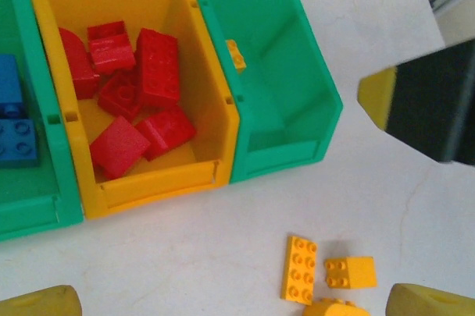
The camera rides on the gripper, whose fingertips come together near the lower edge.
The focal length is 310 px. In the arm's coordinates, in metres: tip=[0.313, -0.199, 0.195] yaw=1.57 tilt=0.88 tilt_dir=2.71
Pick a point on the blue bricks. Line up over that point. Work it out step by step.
Blue bricks: pixel (0, 109)
Where the gripper would land: (133, 295)
Offset right in the picture: about -0.106 m
Offset up in the picture: about 0.125 m
Picture right, in the arm's axes = (cos(yaw), sin(yaw)) = (cos(1.57), sin(1.57)) = (0.001, 1.000)
Picture up, in the arm's axes = (-sin(yaw), cos(yaw)) = (-1.000, 0.001)
Move = offset right * picture right + offset up * picture up = -0.106 * (0.001, 1.000) + 0.125 * (-1.000, 0.001) = (-0.125, -0.106) m
Goal = tip + move = (0.313, -0.199) + (-0.125, -0.106) = (0.188, -0.305) m
Distance to move = sqrt((-0.125)^2 + (-0.106)^2) = 0.164 m
Lined up to begin with (within 0.02 m)? 0.164 >= 0.02, so no
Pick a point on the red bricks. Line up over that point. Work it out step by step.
Red bricks: pixel (126, 94)
Where the gripper would land: (133, 295)
Offset right in the picture: about -0.024 m
Offset up in the picture: about 0.163 m
Picture right, in the arm's axes = (cos(yaw), sin(yaw)) = (cos(1.57), sin(1.57)) = (0.001, 1.000)
Picture up, in the arm's axes = (-sin(yaw), cos(yaw)) = (-1.000, 0.001)
Move = offset right * picture right + offset up * picture up = -0.024 * (0.001, 1.000) + 0.163 * (-1.000, 0.001) = (-0.163, -0.024) m
Goal = tip + move = (0.313, -0.199) + (-0.163, -0.024) = (0.150, -0.223) m
Distance to move = sqrt((-0.163)^2 + (-0.024)^2) = 0.165 m
Lined up to begin with (within 0.02 m)? 0.165 >= 0.02, so no
